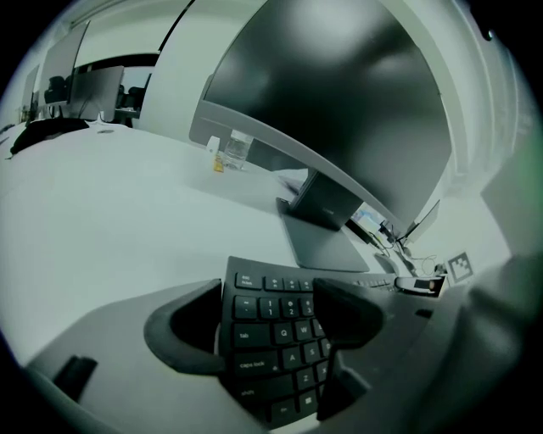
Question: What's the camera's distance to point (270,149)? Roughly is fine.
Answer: 44 cm

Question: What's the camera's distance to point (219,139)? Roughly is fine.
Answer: 39 cm

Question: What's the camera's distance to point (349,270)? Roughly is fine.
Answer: 20 cm

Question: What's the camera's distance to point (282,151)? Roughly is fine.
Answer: 13 cm

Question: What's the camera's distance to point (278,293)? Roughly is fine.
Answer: 10 cm

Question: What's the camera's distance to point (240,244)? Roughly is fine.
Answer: 16 cm

